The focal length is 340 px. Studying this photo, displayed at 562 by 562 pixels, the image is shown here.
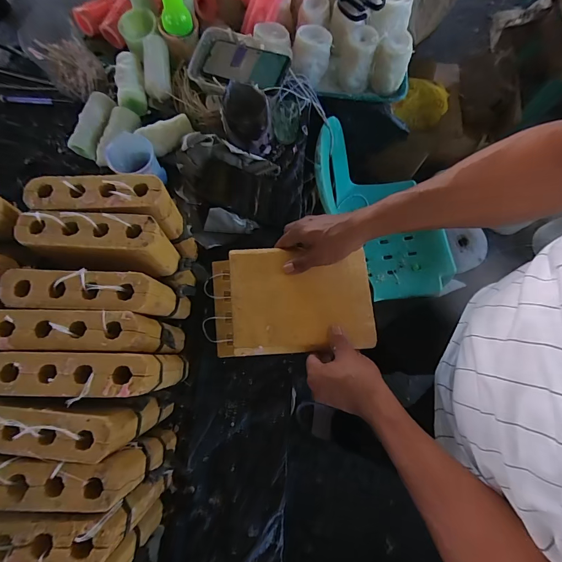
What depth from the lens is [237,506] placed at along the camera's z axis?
506 mm

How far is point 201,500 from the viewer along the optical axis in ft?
1.681

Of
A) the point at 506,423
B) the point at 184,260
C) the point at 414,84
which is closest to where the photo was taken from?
the point at 506,423

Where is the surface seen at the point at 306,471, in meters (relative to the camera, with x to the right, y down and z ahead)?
(0.087, 0.646, 1.152)

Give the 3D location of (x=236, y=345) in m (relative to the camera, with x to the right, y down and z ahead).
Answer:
(-0.062, 0.090, 0.473)

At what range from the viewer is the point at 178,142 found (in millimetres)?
607

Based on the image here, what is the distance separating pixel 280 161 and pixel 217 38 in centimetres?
24.4

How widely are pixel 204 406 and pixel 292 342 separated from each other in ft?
0.600

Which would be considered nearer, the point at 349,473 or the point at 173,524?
the point at 173,524

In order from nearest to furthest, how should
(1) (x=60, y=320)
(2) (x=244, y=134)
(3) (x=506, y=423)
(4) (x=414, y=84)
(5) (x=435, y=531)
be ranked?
(3) (x=506, y=423) < (5) (x=435, y=531) < (1) (x=60, y=320) < (2) (x=244, y=134) < (4) (x=414, y=84)

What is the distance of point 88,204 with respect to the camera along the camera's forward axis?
39.8 centimetres

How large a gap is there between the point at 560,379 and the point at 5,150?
870 mm

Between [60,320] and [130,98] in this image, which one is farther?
[130,98]

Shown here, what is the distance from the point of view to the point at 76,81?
597 mm

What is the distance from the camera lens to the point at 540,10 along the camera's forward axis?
134.4 cm

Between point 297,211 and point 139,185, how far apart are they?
12.01 inches

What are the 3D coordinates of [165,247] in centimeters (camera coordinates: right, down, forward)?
(-14.4, -4.2, 42.3)

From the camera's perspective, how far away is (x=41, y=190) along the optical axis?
0.402 m

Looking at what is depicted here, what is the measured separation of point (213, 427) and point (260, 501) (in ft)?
0.419

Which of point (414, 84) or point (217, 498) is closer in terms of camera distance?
point (217, 498)

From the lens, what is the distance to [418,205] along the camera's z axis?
0.414 metres

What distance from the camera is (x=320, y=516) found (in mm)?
1108

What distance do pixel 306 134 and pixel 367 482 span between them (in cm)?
107.2
